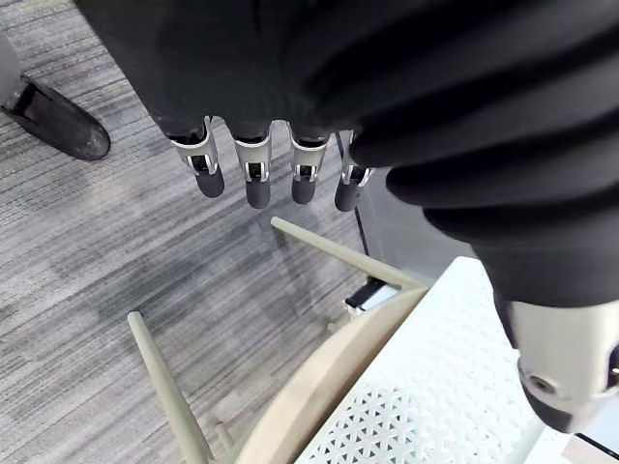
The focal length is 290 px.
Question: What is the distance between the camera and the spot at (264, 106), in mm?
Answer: 64 mm

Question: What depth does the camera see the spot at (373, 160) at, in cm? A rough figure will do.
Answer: 6 cm

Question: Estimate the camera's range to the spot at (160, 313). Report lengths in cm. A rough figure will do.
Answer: 57 cm

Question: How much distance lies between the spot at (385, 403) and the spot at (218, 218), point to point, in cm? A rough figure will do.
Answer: 46 cm

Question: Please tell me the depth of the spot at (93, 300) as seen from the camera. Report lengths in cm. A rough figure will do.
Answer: 50 cm

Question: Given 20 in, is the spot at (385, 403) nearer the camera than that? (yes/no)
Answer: yes

